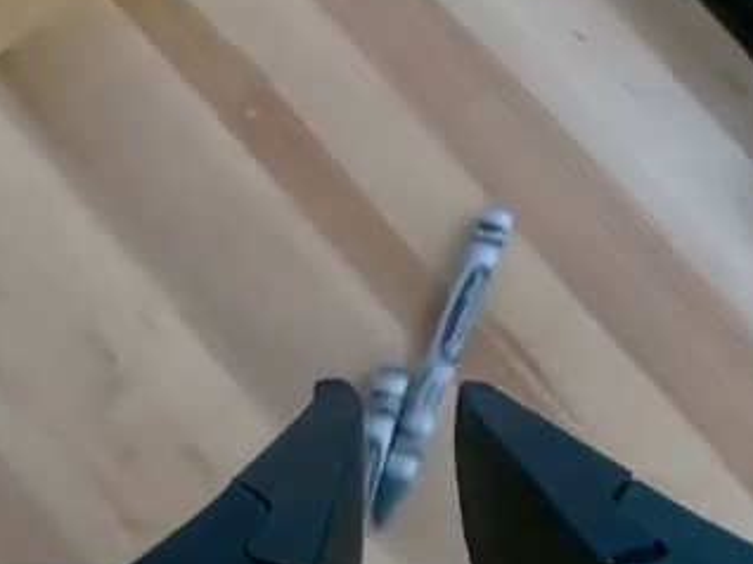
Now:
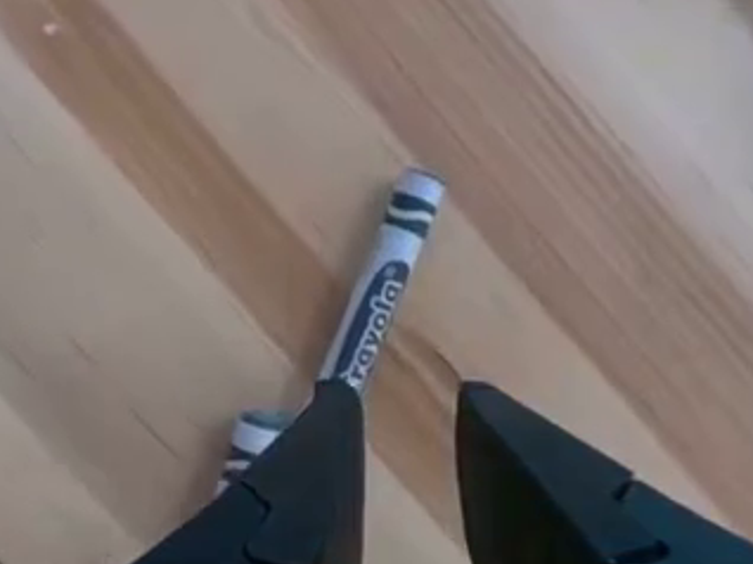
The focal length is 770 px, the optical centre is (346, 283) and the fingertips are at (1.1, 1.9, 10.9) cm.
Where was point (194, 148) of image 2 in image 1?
[343, 190]
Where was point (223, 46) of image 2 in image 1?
[362, 123]
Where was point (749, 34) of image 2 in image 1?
[713, 121]
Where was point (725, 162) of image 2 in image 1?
[701, 205]
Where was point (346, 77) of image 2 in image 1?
[443, 143]
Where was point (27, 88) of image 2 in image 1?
[235, 152]
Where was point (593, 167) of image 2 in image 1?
[610, 206]
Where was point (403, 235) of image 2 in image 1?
[486, 247]
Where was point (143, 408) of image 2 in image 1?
[311, 366]
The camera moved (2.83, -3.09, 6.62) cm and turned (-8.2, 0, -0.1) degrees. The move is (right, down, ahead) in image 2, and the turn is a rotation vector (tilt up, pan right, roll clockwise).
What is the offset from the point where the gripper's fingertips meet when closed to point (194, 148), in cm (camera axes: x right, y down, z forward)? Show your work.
Same point in image 1: (343, 190)
Lens distortion: small
Without the rotation = (343, 190) rotated by (8.2, 0, 0.1) degrees = (343, 75)
Parallax in x = 343 − 194 = 149 px
Pixels from centre = 343 − 346 = -3 px
Depth = (focal length × move right − pixels from centre × move ahead) / parallax = (770 × 2.83 − (-3) × 6.62) / 149 = (2179.1 − (-19.86)) / 149 = 2198.96 / 149 = 14.8 cm
Right of the camera = (x − centre x) × depth / focal length = (194 − 346) × 14.8 / 770 = -2.9 cm
Down from the camera = (y − centre y) × depth / focal length = (148 − 283) × 14.8 / 770 = -2.6 cm
Offset = (right, down, depth) − fingertips = (-2.9, -2.6, 14.8) − (1.1, 1.9, 10.9) = (-4.0, -4.5, 3.9) cm
Would closing now pinch that exact spot? no
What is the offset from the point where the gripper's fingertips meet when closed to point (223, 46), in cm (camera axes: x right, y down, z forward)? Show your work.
Same point in image 1: (362, 123)
Lens distortion: small
Without the rotation = (362, 123) rotated by (8.2, 0, 0.1) degrees = (363, 4)
Parallax in x = 363 − 223 = 140 px
Pixels from centre = 363 − 346 = 17 px
Depth = (focal length × move right − pixels from centre × move ahead) / parallax = (770 × 2.83 − 17 × 6.62) / 140 = (2179.1 − 112.54) / 140 = 2066.56 / 140 = 14.8 cm
Right of the camera = (x − centre x) × depth / focal length = (223 − 346) × 14.8 / 770 = -2.4 cm
Down from the camera = (y − centre y) × depth / focal length = (46 − 283) × 14.8 / 770 = -4.6 cm
Offset = (right, down, depth) − fingertips = (-2.4, -4.6, 14.8) − (1.1, 1.9, 10.9) = (-3.5, -6.5, 3.9) cm
Would closing now pinch that exact spot? no
